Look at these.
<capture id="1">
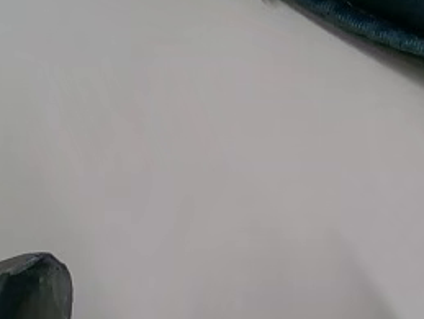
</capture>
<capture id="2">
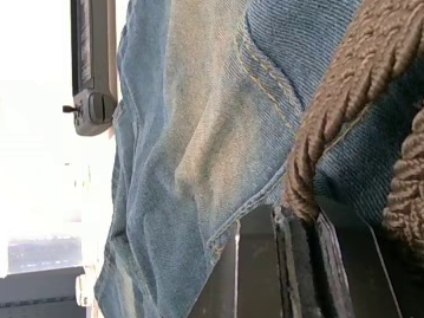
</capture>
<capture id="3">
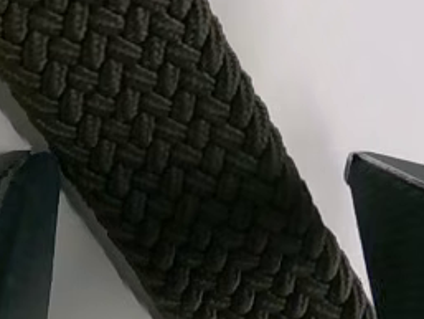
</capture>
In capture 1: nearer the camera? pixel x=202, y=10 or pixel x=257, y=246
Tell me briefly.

That would be pixel x=257, y=246.

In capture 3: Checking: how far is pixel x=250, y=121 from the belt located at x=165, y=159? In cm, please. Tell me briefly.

Just about 1.3 cm.

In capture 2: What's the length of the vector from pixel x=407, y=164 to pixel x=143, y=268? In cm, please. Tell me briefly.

approx 23.1 cm

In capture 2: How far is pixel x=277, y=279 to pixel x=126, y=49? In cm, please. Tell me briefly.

~30.8 cm

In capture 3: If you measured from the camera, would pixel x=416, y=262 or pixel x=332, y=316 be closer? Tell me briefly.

That's pixel x=416, y=262.

